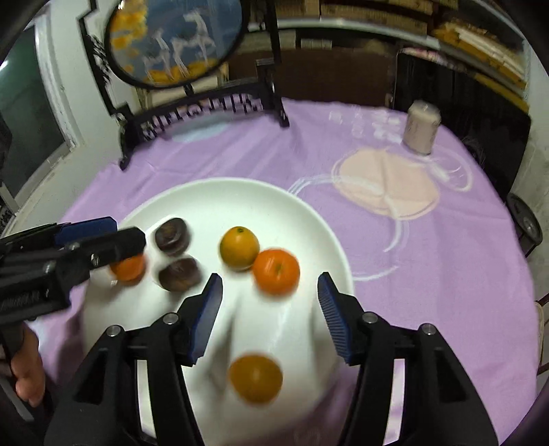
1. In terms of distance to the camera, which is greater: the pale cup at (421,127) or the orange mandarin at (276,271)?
The pale cup.
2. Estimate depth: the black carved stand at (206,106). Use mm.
398 millimeters.
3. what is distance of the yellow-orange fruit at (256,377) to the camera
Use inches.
3.9 inches.
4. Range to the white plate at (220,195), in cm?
22.8 centimeters.
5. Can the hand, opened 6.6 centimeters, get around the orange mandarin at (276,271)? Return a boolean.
True
